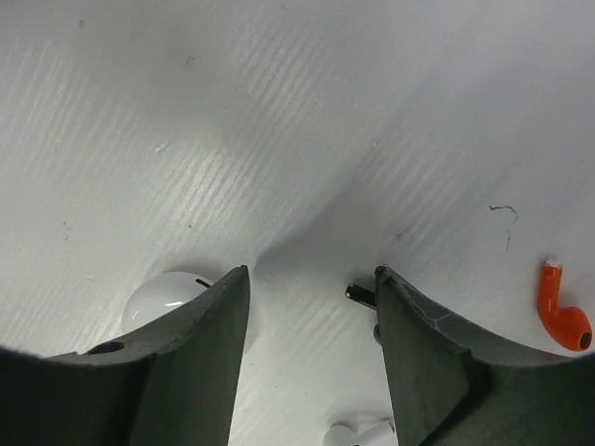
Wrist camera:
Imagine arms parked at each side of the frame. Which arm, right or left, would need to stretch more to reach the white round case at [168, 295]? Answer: right
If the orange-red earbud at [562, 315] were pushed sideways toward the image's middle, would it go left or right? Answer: left
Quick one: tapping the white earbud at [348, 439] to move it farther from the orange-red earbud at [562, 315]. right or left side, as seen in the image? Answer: right
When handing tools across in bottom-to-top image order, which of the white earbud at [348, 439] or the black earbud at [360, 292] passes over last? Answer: the black earbud
